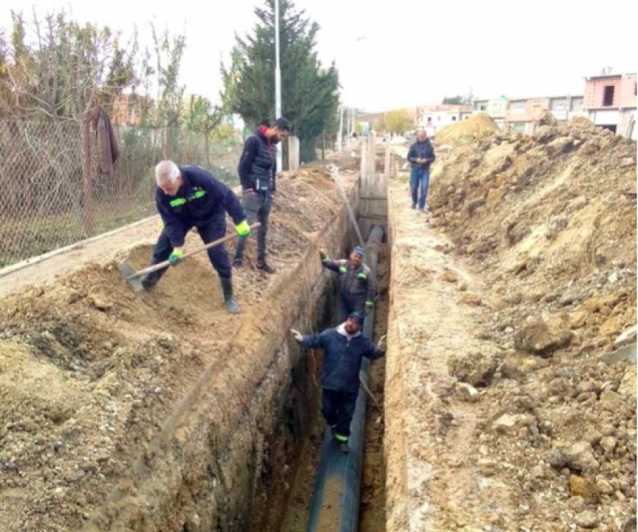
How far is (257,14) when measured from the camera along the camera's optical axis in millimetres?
20094

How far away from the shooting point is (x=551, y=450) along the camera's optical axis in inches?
131

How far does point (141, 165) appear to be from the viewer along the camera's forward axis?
10227mm

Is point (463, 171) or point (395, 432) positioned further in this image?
point (463, 171)

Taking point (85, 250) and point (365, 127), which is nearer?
point (85, 250)

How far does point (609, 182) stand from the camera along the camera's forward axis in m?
7.93

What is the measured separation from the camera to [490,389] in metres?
4.23

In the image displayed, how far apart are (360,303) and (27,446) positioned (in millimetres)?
5468

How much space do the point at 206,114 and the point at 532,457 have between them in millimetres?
16466

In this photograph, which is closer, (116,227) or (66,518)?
(66,518)

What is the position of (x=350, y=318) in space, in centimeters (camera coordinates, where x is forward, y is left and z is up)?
(570, -33, -56)

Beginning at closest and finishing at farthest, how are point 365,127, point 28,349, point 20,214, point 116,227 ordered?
1. point 28,349
2. point 20,214
3. point 116,227
4. point 365,127

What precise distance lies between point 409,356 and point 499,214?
597 cm

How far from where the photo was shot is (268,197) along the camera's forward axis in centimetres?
662

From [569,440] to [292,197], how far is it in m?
9.34

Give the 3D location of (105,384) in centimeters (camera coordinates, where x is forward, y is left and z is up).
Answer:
(388, 156, -86)

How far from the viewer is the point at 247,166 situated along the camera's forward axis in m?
6.34

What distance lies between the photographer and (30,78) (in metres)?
10.2

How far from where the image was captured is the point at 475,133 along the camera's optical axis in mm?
26672

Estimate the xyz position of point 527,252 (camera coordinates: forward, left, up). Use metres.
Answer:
(7.39, -2.89, 0.18)

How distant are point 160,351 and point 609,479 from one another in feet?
11.1

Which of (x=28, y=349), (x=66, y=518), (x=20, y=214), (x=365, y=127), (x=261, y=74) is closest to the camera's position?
(x=66, y=518)

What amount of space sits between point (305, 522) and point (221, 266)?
8.98 ft
